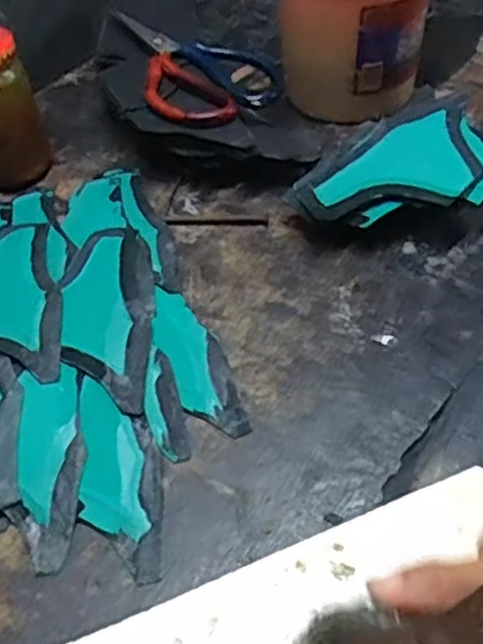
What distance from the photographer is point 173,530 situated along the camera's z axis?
1.196 ft

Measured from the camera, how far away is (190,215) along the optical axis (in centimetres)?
53.0

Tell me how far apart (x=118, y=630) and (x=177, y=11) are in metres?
0.528

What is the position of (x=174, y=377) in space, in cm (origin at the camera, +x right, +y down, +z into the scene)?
(-3.9, 3.2, 42.4)

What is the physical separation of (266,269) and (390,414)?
5.42 inches

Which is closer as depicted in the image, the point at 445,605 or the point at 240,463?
the point at 445,605

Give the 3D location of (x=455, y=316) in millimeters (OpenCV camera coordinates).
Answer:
(129, -4, 441)

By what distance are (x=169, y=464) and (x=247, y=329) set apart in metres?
0.104

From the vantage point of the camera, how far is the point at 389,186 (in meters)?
0.472

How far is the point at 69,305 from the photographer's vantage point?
451mm

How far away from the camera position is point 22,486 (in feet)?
1.236

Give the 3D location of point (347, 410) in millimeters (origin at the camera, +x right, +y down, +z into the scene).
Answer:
(59, 49, 405)

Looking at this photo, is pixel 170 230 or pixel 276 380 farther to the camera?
pixel 170 230

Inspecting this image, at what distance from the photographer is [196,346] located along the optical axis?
436 millimetres

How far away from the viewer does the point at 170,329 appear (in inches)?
17.59

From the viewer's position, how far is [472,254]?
1.574ft

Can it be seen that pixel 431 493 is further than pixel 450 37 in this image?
No

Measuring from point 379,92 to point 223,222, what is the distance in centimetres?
16.7

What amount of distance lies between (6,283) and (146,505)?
0.187m

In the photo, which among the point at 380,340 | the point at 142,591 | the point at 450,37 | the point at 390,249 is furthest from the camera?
the point at 450,37

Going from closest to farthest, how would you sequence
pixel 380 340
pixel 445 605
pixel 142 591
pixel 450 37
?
pixel 445 605, pixel 142 591, pixel 380 340, pixel 450 37

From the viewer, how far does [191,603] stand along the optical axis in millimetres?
316

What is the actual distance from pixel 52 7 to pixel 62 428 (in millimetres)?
463
